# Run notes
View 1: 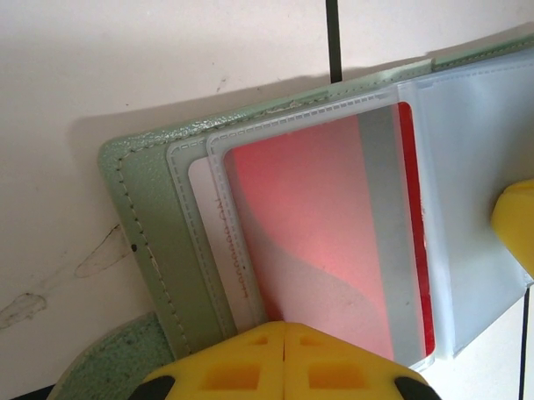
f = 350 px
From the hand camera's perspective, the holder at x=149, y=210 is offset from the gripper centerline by 3.9 centimetres up.
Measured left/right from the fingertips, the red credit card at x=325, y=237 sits 1.1 centimetres to the right.
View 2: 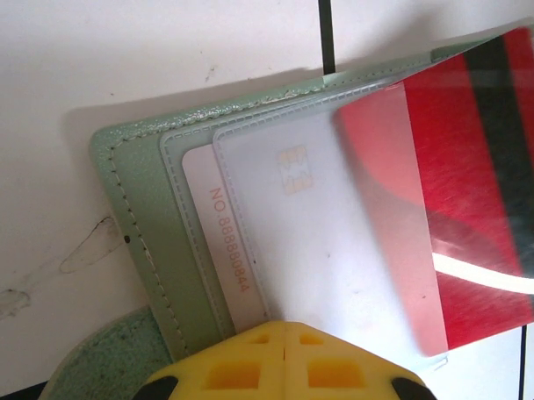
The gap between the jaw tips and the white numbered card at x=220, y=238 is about 3.3 centimetres.
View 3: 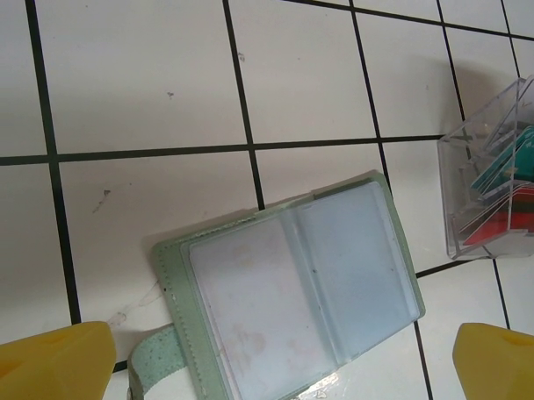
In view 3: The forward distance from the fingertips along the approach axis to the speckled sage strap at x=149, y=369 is 4.4 centimetres.
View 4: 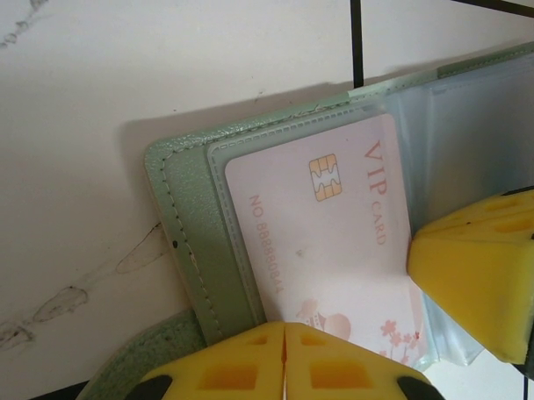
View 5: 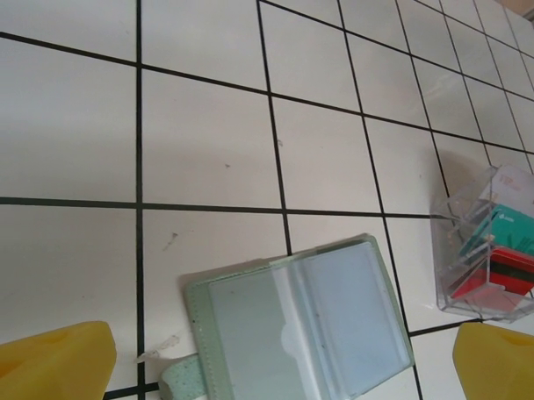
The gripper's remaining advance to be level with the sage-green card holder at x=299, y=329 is 10.0 centimetres.
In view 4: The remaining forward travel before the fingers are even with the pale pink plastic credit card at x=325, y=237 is 1.7 centimetres.
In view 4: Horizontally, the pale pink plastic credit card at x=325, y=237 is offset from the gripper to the right.
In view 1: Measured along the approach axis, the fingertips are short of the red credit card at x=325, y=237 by 1.3 centimetres.
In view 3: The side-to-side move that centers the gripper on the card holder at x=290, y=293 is 0.4 centimetres to the right.
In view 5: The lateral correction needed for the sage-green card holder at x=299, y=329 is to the right.
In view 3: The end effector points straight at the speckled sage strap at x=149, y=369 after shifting 6.3 centimetres to the left and 6.7 centimetres down.
